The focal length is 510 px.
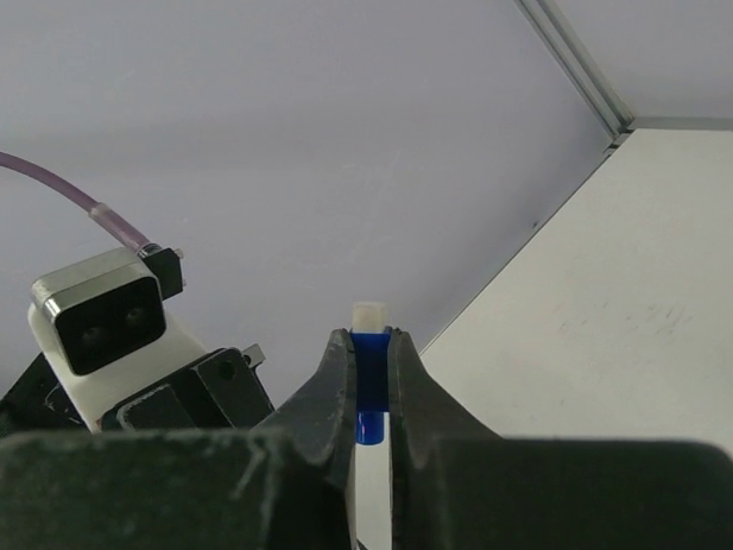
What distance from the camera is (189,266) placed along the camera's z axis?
0.687 meters

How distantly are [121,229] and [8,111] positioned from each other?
48.7cm

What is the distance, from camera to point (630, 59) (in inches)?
24.59

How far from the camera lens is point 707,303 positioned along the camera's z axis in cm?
43.5

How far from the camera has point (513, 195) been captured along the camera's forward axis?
30.17 inches

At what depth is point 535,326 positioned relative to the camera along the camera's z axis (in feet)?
1.886

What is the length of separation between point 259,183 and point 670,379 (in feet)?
1.682

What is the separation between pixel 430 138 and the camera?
707 millimetres

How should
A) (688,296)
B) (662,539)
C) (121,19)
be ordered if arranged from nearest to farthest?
(662,539) < (688,296) < (121,19)

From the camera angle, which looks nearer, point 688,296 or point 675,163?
point 688,296

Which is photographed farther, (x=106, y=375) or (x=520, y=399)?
(x=520, y=399)

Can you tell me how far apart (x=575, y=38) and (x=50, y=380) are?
0.702m

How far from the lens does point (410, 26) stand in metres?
0.653

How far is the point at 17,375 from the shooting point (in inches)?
26.88

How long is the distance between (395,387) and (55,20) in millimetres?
655

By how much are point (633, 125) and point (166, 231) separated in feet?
2.131

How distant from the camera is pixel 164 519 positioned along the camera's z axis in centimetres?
3.2

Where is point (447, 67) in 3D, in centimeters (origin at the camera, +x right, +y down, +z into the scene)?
(10.8, -27.6, 68.1)

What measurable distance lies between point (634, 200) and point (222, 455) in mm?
654

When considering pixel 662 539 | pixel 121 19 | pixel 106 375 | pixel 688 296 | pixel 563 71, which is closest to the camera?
pixel 662 539

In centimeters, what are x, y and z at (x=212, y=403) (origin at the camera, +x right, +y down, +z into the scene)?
(-6.6, 5.5, 21.9)

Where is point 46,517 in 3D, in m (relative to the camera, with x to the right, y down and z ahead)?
(-0.020, 0.015, 0.032)

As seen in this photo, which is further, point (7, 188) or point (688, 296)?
point (7, 188)
